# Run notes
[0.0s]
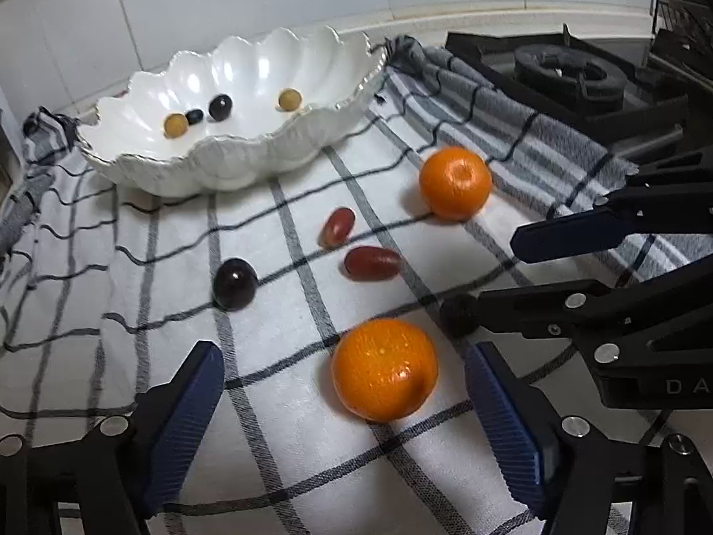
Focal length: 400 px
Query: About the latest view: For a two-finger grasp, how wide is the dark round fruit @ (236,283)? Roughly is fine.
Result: 1 inch.
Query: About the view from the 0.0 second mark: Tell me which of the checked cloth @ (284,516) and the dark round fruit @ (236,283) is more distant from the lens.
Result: The dark round fruit.
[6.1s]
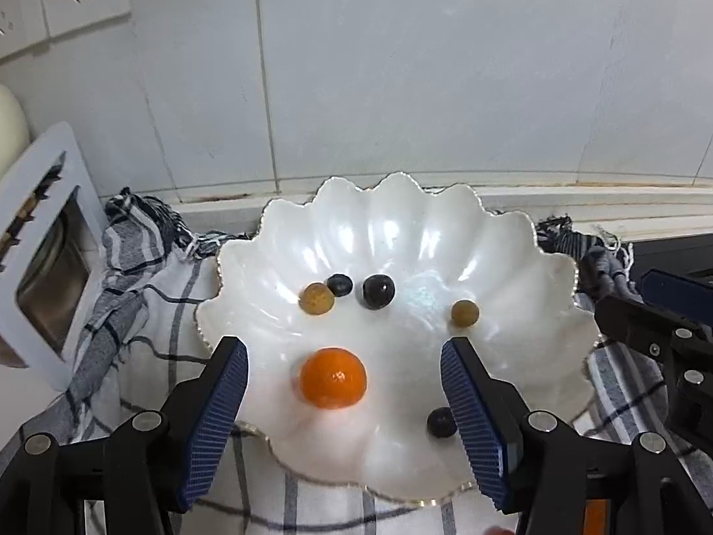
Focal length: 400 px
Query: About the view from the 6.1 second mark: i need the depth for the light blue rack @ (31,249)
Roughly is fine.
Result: 9 inches.
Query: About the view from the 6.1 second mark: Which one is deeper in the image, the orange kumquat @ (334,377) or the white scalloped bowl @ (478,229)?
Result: The white scalloped bowl.
